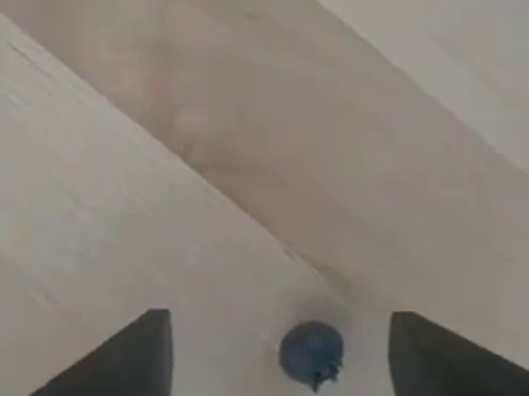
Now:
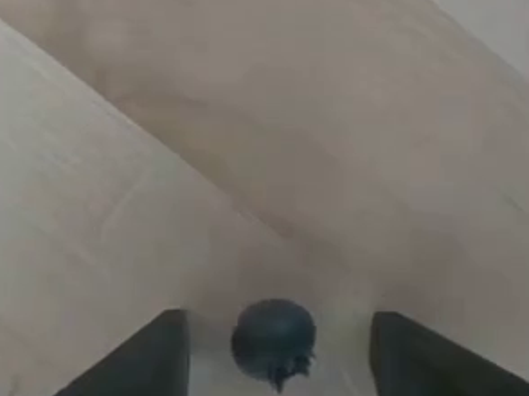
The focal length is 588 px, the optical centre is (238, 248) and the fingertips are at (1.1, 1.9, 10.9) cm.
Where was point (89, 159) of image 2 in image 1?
[176, 211]
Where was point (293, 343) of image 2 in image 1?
[327, 354]
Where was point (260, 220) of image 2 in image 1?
[303, 261]
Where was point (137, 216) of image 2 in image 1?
[211, 256]
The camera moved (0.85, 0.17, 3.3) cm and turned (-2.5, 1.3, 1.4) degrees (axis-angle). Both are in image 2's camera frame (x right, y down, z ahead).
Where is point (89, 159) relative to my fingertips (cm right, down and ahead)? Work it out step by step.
In image 1: (176, 211)
Lens distortion: small
Without the rotation = (176, 211) rotated by (2.5, -1.3, -1.4) degrees = (161, 187)
Shift in x = 161 - 89 = 72 px
Pixels from centre = 161 - 238 = -77 px
Depth = (focal length × move right - pixels from centre × move ahead) / shift = (588 × 0.85 - (-77) × 3.3) / 72 = (499.8 - (-254.1)) / 72 = 753.9 / 72 = 10.5 cm
Right of the camera = (x - centre x) × depth / focal length = (89 - 238) × 10.5 / 588 = -2.7 cm
Down from the camera = (y - centre y) × depth / focal length = (159 - 248) × 10.5 / 588 = -1.6 cm
Offset = (right, down, depth) - fingertips = (-2.7, -1.6, 10.5) - (1.1, 1.9, 10.9) = (-3.8, -3.5, -0.4) cm
Is that point where the fingertips would close? no
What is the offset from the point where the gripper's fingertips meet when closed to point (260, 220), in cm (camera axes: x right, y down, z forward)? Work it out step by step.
In image 1: (303, 261)
Lens distortion: small
Without the rotation = (303, 261) rotated by (2.5, -1.3, -1.4) degrees = (290, 234)
Shift in x = 290 - 260 = 30 px
Pixels from centre = 290 - 238 = 52 px
Depth = (focal length × move right - pixels from centre × move ahead) / shift = (588 × 0.85 - 52 × 3.3) / 30 = (499.8 - 171.6) / 30 = 328.2 / 30 = 10.9 cm
Right of the camera = (x - centre x) × depth / focal length = (260 - 238) × 10.9 / 588 = 0.4 cm
Down from the camera = (y - centre y) × depth / focal length = (220 - 248) × 10.9 / 588 = -0.5 cm
Offset = (right, down, depth) - fingertips = (0.4, -0.5, 10.9) - (1.1, 1.9, 10.9) = (-0.7, -2.4, 0.0) cm
Is that point where the fingertips would close? no
